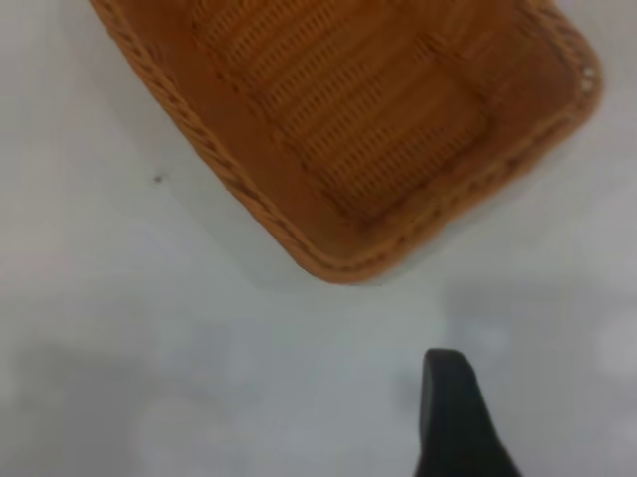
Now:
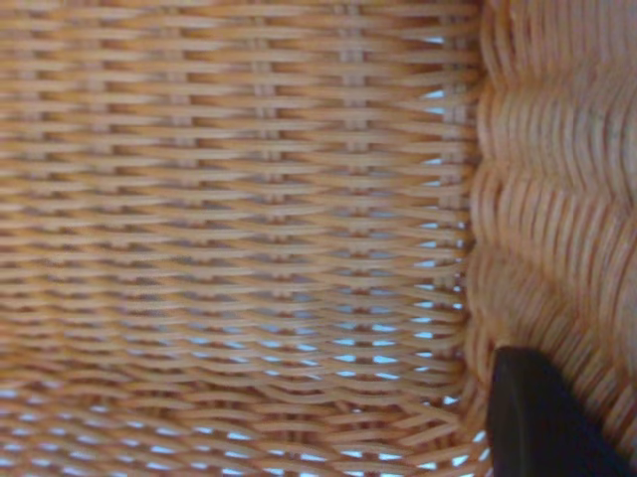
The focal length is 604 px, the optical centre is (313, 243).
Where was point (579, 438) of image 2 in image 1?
on the gripper
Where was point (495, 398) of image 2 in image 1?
on the gripper
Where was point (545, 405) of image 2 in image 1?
on the gripper
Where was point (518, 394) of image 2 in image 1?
on the gripper
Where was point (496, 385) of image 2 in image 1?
on the gripper
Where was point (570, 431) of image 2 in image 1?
on the gripper
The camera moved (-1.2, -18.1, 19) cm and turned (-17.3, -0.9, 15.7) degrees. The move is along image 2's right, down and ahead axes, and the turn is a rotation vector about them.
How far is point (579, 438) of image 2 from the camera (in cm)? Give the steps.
Same point in image 1: it moves with the camera, so can't triangulate
Depth: about 9.3 cm
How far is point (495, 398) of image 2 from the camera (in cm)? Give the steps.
Same point in image 1: it moves with the camera, so can't triangulate
Depth: about 12.0 cm
